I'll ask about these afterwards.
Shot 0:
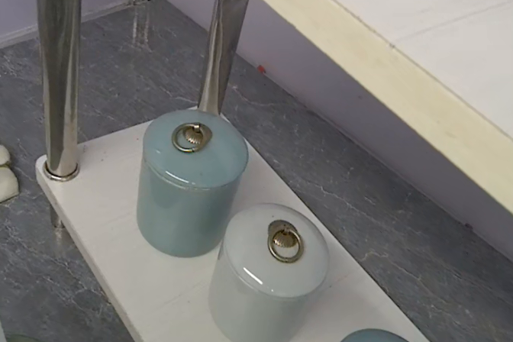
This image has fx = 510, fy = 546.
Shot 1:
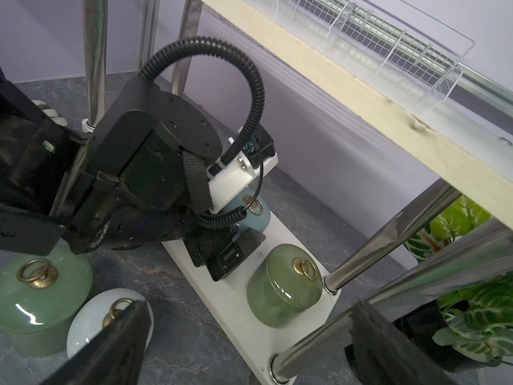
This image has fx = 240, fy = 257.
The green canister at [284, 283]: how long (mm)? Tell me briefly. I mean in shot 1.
Maybe 101 mm.
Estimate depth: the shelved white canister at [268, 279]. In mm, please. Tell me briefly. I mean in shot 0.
I'd estimate 334 mm.
